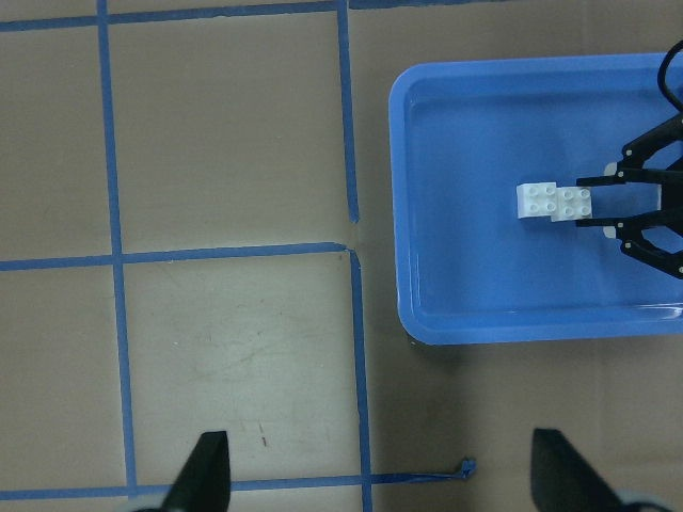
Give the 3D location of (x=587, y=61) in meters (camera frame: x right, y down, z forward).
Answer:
(0.227, -0.182, 0.462)

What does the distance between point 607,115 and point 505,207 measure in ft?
0.448

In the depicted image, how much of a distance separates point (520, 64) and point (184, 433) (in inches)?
19.46

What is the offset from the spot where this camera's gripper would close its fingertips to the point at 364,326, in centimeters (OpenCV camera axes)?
(0.7, 1.5, 34.4)

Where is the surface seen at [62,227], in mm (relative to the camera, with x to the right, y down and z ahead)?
(-292, -28, 507)

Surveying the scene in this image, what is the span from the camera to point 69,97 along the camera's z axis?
1.653ft

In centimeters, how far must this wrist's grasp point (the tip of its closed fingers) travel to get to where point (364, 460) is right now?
37.9

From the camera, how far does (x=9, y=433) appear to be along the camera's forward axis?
512mm

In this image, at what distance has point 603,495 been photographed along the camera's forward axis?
11.0 cm

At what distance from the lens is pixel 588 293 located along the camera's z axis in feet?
1.631

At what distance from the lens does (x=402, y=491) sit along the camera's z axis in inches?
19.96

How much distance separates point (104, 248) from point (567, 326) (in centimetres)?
46.7

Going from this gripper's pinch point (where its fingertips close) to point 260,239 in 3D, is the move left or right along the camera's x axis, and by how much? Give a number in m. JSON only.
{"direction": "left", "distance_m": 0.099}

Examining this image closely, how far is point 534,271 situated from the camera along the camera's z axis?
497 millimetres

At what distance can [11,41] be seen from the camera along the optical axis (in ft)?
1.652

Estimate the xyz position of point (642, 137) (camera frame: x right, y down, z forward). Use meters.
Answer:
(0.252, -0.101, 0.418)

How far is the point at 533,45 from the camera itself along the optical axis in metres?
0.495

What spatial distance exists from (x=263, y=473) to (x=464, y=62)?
17.90 inches

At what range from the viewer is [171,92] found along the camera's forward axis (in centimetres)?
50.3

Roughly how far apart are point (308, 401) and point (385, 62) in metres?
0.354

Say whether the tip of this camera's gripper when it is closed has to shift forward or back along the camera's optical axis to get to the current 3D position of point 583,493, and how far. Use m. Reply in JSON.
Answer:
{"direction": "back", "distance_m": 0.047}

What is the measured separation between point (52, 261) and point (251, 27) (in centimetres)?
31.5
